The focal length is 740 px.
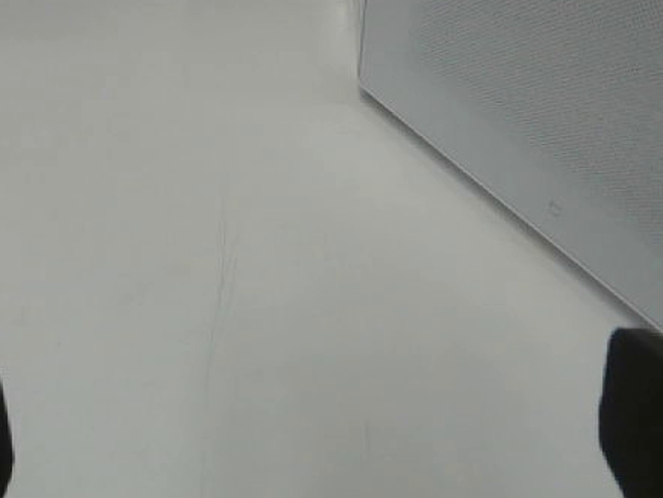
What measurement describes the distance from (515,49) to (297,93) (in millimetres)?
192

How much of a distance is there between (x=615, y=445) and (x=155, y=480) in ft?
0.922

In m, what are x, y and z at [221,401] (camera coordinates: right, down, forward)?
(-0.056, 0.078, 0.386)

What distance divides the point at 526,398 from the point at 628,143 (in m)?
0.140

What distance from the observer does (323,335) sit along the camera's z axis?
41.5 cm

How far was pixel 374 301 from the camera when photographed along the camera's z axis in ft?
1.414

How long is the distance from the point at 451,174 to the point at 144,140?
212 millimetres

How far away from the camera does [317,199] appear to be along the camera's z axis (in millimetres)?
482

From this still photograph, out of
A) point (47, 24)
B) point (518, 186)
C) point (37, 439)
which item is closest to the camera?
point (37, 439)

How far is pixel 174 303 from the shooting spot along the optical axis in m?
0.424

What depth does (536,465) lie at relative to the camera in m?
0.373

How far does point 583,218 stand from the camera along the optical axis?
42.7cm

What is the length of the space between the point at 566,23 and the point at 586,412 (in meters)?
0.197

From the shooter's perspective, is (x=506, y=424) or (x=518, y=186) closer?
(x=506, y=424)

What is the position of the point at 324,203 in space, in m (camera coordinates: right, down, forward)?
(-0.004, -0.029, 0.480)

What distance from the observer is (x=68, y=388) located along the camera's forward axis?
388 mm

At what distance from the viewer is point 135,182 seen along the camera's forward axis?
0.485 meters

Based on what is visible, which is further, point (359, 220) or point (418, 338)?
point (359, 220)

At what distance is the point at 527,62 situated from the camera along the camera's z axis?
40.4cm

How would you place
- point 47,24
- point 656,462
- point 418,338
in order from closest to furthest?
1. point 656,462
2. point 418,338
3. point 47,24

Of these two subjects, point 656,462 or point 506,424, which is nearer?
point 656,462

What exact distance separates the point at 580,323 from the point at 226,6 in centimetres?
38.8

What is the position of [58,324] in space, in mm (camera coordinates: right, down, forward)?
(-151, 42, 412)
